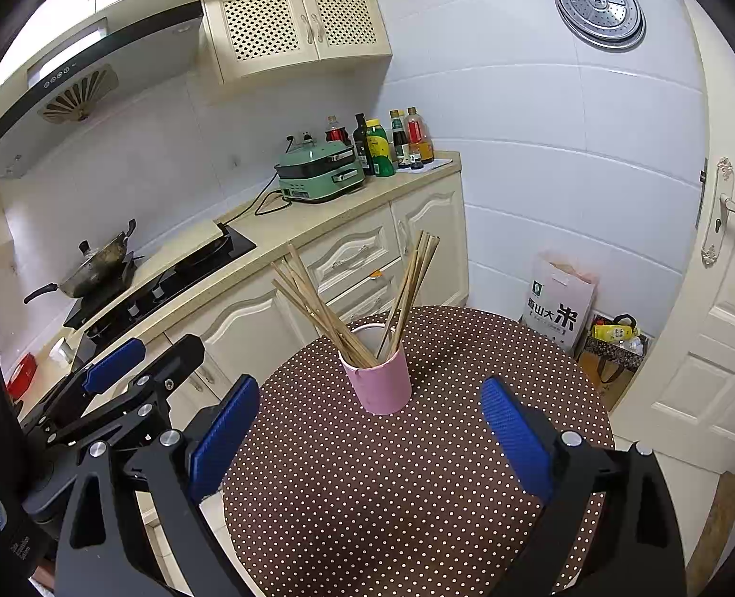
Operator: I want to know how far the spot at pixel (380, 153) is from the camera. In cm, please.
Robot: 100.5 centimeters
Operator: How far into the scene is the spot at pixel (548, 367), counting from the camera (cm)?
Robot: 37.1 centimeters
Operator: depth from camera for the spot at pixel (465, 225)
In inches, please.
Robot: 48.2 inches
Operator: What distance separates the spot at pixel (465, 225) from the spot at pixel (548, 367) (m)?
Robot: 0.966 meters
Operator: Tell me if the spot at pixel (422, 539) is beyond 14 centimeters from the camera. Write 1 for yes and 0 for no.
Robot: 1
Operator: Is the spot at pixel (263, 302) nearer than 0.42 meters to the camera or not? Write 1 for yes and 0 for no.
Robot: 0
